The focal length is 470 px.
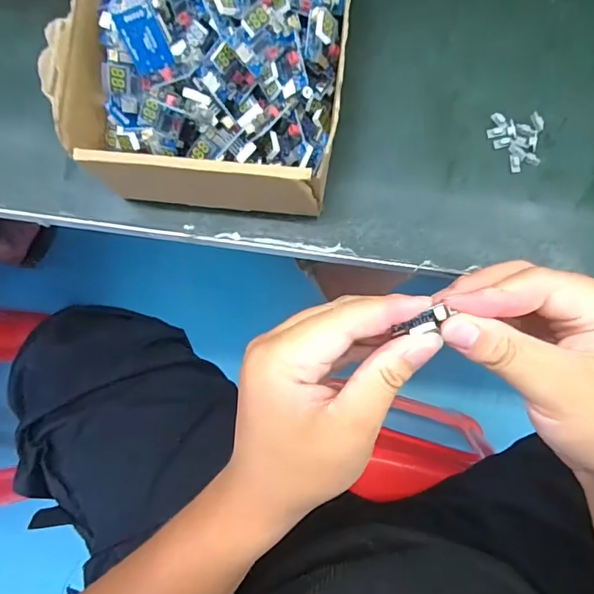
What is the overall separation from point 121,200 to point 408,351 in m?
0.217

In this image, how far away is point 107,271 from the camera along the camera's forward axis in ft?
4.519

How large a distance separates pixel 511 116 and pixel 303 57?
0.135 metres

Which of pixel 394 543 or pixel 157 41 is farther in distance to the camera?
pixel 394 543

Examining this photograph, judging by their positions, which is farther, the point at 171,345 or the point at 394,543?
the point at 171,345

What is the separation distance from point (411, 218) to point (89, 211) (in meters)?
0.213

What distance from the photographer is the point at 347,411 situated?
21.3cm

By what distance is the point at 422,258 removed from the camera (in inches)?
11.58

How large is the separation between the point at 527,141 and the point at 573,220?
0.057 meters

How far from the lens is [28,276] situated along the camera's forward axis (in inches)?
50.78

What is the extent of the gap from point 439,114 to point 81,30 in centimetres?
21.4

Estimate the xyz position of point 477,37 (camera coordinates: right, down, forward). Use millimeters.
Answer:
(117, -163, 313)

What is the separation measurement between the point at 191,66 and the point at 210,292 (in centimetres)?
124.0

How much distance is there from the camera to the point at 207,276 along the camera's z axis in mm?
1477

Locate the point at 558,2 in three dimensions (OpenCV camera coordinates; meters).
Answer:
(0.170, -0.186, 0.312)

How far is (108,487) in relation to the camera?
1.465 feet

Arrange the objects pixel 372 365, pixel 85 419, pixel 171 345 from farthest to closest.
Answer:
pixel 171 345 → pixel 85 419 → pixel 372 365

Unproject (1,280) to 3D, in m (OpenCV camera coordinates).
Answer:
(-0.742, -0.027, 1.267)

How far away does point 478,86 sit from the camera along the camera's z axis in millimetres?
308

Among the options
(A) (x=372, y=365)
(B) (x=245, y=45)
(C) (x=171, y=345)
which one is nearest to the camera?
(A) (x=372, y=365)

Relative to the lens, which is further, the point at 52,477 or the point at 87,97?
the point at 52,477

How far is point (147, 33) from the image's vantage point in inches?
10.48

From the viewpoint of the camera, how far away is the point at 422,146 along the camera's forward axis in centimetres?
30.9
